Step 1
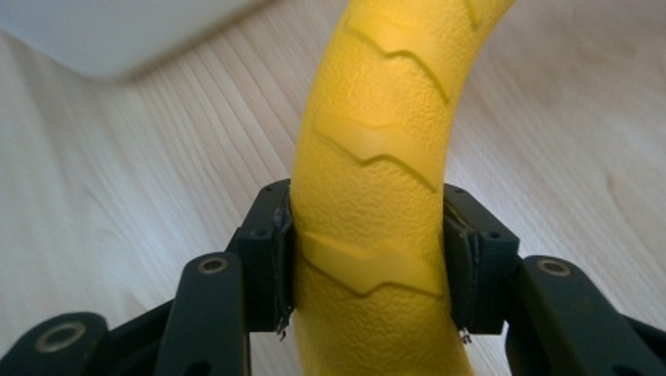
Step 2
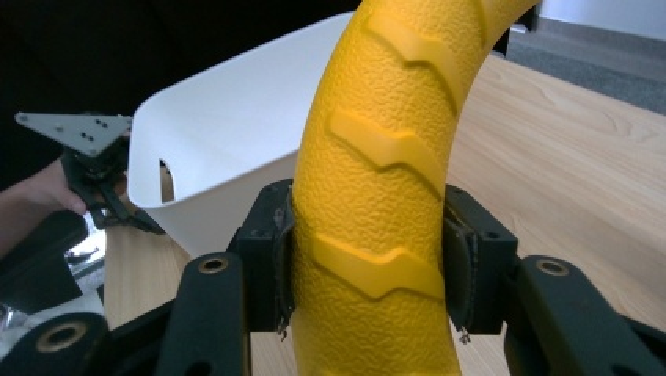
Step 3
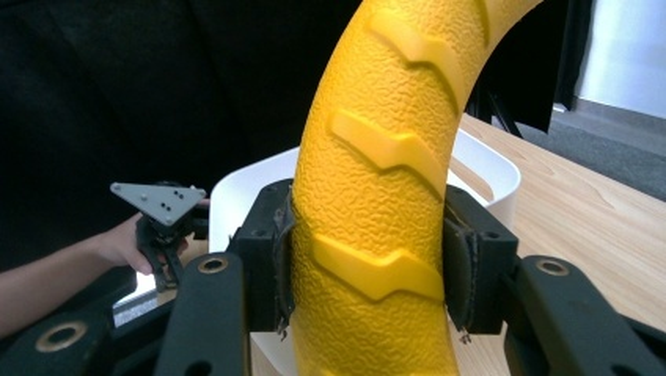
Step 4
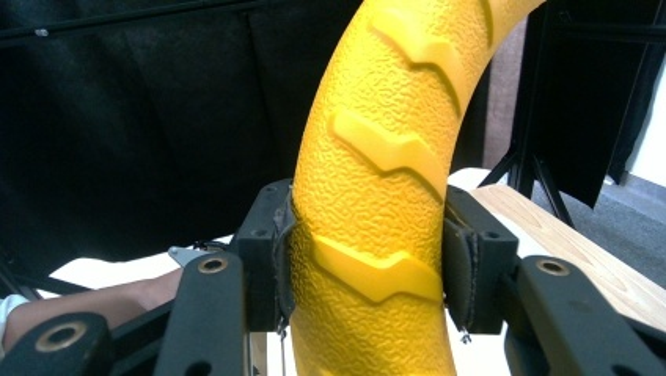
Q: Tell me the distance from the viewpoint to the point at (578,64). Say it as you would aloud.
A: One hundred fourteen centimetres
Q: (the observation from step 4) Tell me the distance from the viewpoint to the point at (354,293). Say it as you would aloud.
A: Eight centimetres
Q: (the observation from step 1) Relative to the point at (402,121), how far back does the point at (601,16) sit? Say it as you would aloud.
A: Eleven centimetres
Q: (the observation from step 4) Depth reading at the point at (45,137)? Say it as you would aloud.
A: One hundred ten centimetres
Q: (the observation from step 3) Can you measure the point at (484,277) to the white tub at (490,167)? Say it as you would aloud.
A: Twenty-six centimetres
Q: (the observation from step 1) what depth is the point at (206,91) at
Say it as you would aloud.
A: Twenty-one centimetres
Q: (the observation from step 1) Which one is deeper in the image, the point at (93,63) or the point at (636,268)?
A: The point at (93,63)
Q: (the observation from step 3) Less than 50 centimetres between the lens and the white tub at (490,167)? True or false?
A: True
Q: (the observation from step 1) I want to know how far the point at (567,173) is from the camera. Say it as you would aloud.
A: Sixteen centimetres
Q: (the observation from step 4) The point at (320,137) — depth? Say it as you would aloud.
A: Eight centimetres
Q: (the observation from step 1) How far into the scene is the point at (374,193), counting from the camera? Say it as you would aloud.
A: Seven centimetres
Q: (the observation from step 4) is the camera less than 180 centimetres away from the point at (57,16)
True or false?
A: True
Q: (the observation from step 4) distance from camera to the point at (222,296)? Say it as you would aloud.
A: Six centimetres
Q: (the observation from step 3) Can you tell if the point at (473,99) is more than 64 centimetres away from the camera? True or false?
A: True
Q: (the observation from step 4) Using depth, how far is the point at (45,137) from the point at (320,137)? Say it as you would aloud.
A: One hundred thirty-nine centimetres
